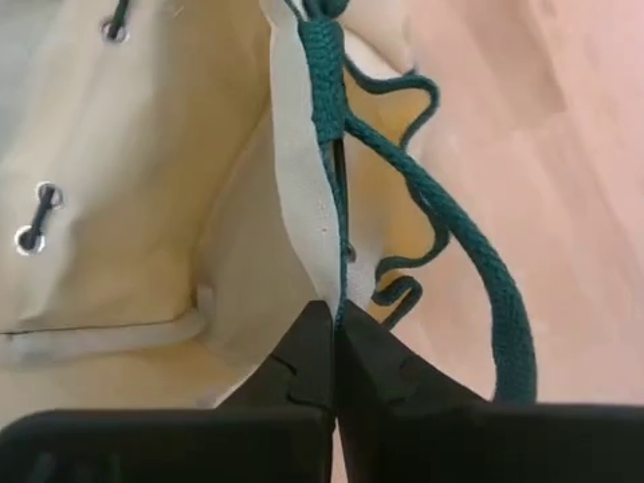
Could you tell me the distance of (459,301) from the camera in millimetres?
215

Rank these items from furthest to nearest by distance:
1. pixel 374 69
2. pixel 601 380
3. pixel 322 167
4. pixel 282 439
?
1. pixel 374 69
2. pixel 601 380
3. pixel 322 167
4. pixel 282 439

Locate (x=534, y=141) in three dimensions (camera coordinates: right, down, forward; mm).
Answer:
(95, -45, 202)

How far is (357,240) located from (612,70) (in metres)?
0.131

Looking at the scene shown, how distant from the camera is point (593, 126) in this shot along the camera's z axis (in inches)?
7.69

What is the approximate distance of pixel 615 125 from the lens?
19.3cm

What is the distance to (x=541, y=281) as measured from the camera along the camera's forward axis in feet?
0.658

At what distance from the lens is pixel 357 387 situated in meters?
0.074

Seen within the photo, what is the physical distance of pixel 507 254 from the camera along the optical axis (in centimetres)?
20.5

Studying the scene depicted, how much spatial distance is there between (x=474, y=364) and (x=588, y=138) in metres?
0.112

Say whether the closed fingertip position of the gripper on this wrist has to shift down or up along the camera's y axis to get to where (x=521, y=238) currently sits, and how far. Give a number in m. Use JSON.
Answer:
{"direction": "up", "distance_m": 0.021}

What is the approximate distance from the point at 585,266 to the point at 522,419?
0.611ft

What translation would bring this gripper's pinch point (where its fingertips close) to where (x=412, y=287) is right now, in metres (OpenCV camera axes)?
(0.043, 0.004, 0.112)

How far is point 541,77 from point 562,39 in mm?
18

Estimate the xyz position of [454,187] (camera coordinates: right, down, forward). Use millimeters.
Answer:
(62, -26, 212)

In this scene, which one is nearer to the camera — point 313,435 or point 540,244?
point 313,435

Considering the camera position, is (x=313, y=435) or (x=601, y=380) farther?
(x=601, y=380)

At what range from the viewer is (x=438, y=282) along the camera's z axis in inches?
8.58

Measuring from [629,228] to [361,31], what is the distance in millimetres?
151

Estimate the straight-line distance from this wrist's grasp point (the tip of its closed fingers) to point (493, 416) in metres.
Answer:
0.074

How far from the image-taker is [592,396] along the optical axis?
194mm

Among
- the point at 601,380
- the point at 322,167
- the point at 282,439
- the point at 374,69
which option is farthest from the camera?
the point at 374,69

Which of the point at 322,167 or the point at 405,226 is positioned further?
the point at 405,226

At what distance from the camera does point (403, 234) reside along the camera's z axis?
0.221m

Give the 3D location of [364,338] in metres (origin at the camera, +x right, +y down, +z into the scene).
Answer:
(0.008, 0.018, 0.082)

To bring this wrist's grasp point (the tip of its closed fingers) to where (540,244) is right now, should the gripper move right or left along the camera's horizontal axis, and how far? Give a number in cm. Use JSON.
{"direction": "right", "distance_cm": 9.5}
